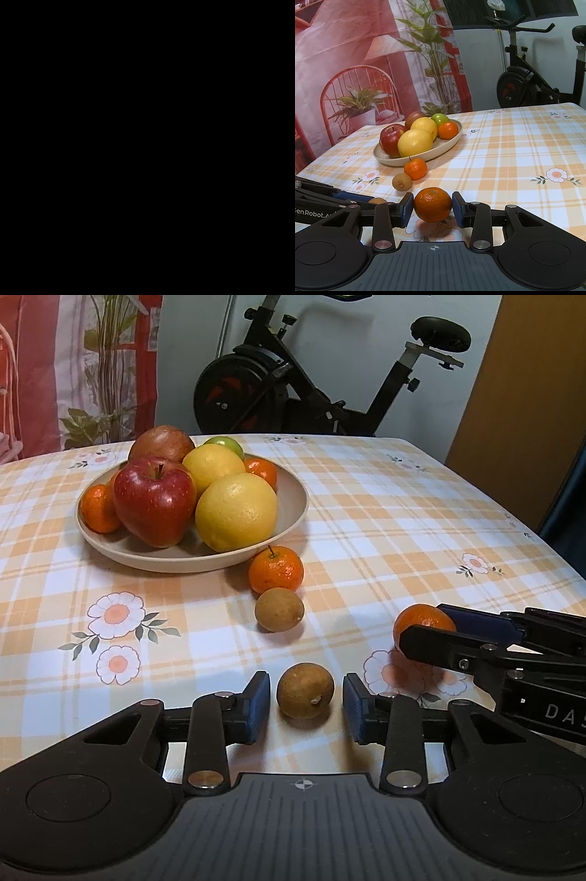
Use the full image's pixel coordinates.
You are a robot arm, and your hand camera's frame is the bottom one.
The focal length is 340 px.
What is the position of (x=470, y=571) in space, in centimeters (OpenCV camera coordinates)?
(16.4, -1.6, 28.3)

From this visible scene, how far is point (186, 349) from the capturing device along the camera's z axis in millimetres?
1179

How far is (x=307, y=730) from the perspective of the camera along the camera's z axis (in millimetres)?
158

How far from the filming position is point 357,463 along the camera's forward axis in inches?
16.97

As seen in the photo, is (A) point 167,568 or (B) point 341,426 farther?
(B) point 341,426

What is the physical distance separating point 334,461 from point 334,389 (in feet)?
3.713

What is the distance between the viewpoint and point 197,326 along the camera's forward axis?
3.727 feet

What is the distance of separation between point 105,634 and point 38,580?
85 millimetres

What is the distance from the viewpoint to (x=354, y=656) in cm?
19.7

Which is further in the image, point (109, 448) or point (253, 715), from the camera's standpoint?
point (109, 448)

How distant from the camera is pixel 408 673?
192 mm

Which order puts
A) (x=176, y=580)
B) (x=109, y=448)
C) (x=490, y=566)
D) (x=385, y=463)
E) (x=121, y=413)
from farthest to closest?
(x=121, y=413)
(x=385, y=463)
(x=109, y=448)
(x=490, y=566)
(x=176, y=580)

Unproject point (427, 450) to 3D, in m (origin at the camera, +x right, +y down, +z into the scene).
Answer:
(0.571, -0.596, 1.280)

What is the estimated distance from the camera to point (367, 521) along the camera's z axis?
314 millimetres

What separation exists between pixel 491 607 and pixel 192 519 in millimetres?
248

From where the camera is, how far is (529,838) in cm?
3.3

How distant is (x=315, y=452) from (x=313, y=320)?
3.987 ft
